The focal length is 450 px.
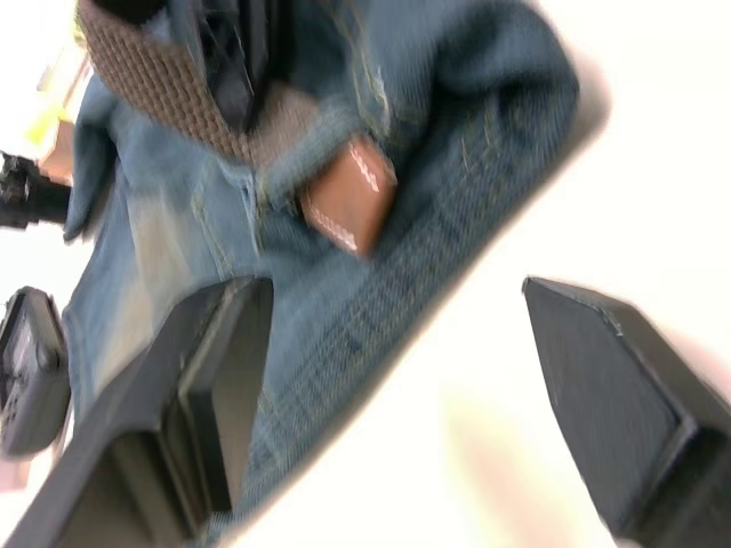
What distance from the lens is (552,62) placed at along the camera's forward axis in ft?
0.346

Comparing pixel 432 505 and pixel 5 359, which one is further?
pixel 5 359

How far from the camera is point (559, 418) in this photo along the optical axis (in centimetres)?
8.3

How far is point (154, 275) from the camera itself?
28.4 cm

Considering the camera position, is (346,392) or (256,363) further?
(346,392)

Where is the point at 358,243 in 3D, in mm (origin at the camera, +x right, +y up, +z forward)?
(-2, 9, 138)

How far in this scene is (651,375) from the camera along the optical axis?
0.200 feet

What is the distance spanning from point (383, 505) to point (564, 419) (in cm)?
7.2

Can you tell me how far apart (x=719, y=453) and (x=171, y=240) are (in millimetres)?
275

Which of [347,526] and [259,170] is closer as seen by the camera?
[347,526]

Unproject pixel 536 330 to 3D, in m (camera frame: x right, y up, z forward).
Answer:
(0.035, -0.012, 0.093)

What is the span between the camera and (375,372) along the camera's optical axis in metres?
0.143

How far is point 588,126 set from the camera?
109mm

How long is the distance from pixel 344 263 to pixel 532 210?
6.2 cm

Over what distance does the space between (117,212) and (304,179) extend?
0.276 metres

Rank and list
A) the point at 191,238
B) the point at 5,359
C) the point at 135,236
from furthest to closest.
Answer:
the point at 5,359 > the point at 135,236 > the point at 191,238

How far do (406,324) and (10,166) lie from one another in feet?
1.562

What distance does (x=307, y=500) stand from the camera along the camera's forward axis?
153 mm

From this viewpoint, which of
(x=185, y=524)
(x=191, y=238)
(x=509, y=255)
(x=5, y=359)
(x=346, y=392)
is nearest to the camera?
(x=185, y=524)

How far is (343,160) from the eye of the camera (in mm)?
137

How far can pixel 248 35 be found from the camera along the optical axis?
16.5 centimetres

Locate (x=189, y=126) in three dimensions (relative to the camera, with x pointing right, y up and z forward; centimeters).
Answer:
(-7.7, 6.4, 19.5)

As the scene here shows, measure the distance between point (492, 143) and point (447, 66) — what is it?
0.023 metres
